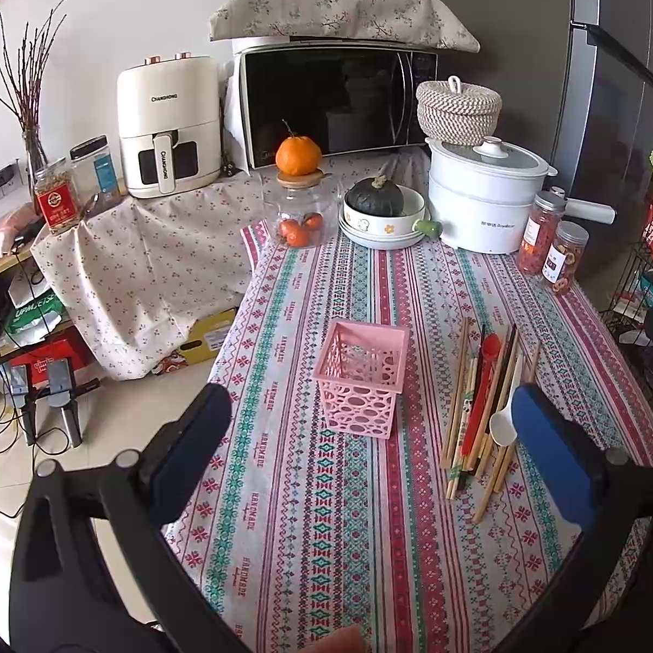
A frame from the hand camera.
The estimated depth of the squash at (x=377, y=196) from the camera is 56.8 centimeters.
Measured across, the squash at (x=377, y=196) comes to 10.3 centimeters.
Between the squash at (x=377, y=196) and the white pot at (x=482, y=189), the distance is 18.2 centimeters.
